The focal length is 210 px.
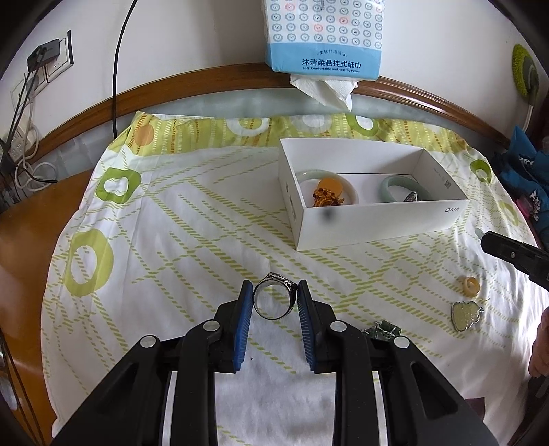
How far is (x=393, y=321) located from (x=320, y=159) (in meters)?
0.16

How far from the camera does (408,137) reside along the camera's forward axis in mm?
290

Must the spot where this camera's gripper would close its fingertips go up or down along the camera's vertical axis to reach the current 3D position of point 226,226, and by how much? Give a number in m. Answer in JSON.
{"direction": "up", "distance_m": 0.040}

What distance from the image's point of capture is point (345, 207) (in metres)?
0.13

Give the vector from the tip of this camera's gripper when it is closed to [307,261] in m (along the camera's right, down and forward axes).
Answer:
(0.024, -0.014, 0.023)

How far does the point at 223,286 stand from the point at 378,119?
1.192 ft

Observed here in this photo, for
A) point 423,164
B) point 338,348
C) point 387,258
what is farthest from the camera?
point 423,164

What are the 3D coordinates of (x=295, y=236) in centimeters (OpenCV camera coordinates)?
(1.5, 0.2, 16.0)

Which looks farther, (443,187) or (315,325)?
(443,187)

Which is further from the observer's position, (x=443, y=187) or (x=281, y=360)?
(x=443, y=187)

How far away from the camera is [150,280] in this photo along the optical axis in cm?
14.0

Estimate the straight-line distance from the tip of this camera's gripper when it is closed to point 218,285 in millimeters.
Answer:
42

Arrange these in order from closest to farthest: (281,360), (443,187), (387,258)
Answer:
(281,360)
(387,258)
(443,187)

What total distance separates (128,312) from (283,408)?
126 millimetres

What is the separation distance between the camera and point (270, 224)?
0.573 feet

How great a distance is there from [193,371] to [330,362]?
48 mm

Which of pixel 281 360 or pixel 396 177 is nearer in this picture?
pixel 281 360

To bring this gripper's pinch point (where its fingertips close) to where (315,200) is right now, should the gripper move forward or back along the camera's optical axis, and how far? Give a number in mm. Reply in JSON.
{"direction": "forward", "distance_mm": 52}

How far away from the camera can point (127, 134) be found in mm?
215

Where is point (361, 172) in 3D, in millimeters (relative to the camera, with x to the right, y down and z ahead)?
(98, -70, 222)

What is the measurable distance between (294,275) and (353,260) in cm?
4.7

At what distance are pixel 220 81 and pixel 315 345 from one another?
318mm

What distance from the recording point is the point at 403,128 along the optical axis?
29.3cm

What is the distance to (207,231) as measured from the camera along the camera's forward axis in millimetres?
169

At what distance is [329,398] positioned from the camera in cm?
9.5

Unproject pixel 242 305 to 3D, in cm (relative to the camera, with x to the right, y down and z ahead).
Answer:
(-1.6, 3.4, 9.5)

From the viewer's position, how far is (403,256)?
0.16 m
